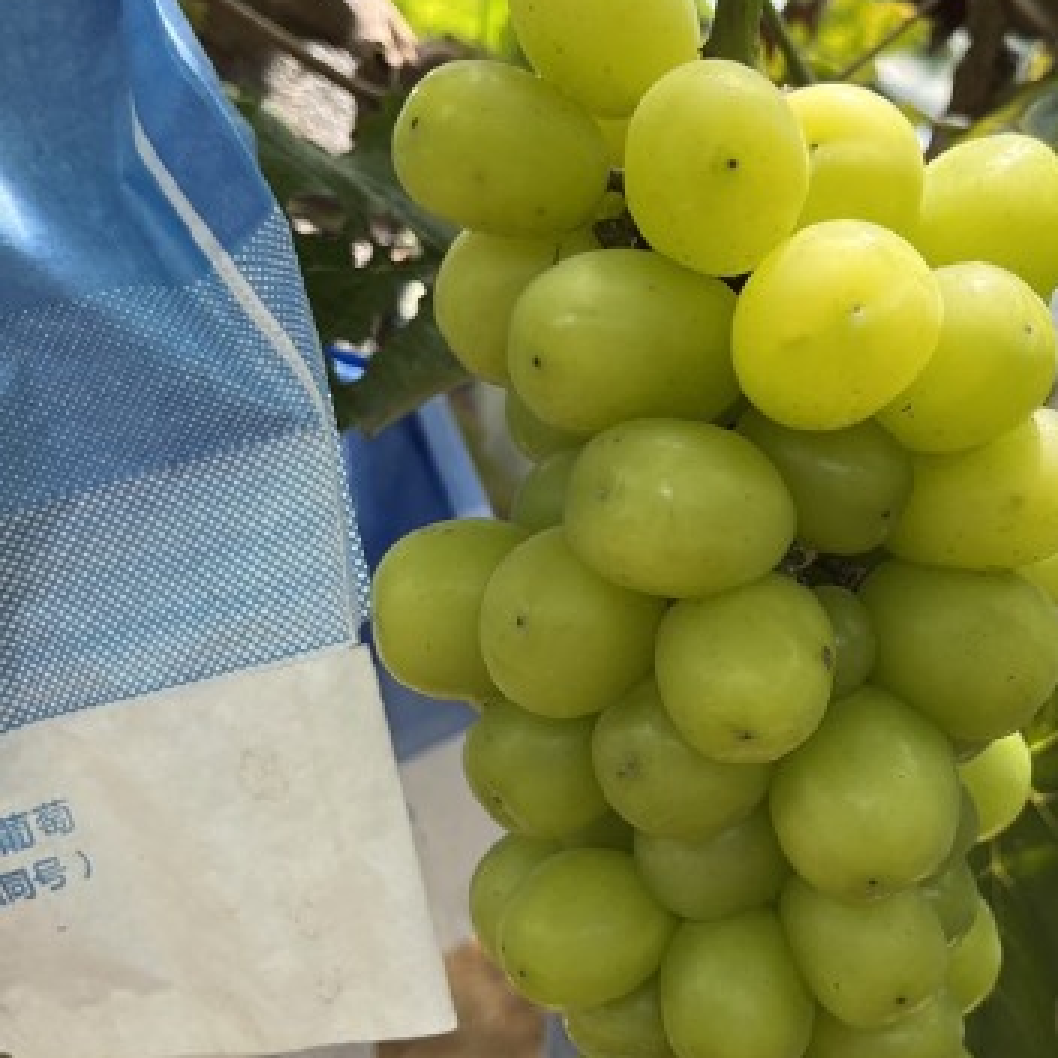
the spot at x=253, y=548 depth value	12 in
distance from camera to the green grape @ x=620, y=341	12 in
the spot at x=34, y=368 camera depth	12 in
the spot at x=870, y=259 camera depth	12 in
Distance (the green grape @ x=620, y=341, the spot at x=220, y=554)	2 in
